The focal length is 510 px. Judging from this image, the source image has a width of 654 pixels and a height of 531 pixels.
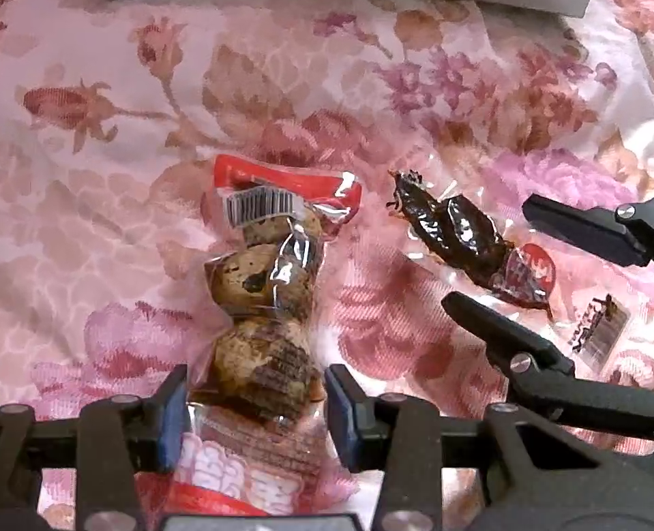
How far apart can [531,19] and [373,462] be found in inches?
13.94

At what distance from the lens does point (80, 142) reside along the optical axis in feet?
0.700

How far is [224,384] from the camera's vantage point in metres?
0.138

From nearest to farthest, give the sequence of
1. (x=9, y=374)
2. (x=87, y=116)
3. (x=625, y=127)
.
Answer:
(x=9, y=374) → (x=87, y=116) → (x=625, y=127)

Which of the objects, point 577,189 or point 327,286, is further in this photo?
point 577,189

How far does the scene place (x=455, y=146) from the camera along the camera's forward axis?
0.289 m

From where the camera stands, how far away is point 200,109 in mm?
237

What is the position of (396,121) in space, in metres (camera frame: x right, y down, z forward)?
(0.040, -0.080, 0.273)

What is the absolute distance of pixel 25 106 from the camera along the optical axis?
0.678ft

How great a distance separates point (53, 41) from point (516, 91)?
280mm

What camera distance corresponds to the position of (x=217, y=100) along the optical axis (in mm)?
240

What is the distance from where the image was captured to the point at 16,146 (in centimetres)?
20.1

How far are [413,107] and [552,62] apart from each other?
0.134 m

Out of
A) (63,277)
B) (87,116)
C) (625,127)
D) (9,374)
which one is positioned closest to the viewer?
(9,374)

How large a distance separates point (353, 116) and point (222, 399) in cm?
17.9

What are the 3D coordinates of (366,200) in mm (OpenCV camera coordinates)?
(20, -33, 256)

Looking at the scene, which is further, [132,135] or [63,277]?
[132,135]

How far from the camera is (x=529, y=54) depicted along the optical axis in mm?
308

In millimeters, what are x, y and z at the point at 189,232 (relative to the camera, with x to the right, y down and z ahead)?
(-60, -14, 214)

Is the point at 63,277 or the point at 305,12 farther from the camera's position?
the point at 305,12

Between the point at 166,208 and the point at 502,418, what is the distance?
0.172 m

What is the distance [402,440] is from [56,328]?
14.6cm

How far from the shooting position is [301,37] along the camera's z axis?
258 mm
